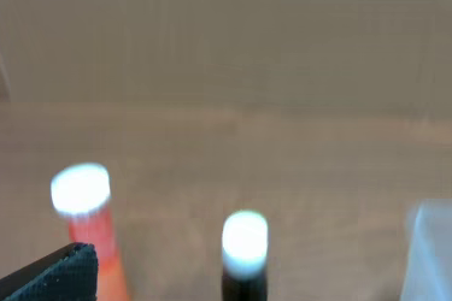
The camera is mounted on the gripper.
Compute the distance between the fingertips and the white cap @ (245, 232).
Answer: 17 cm
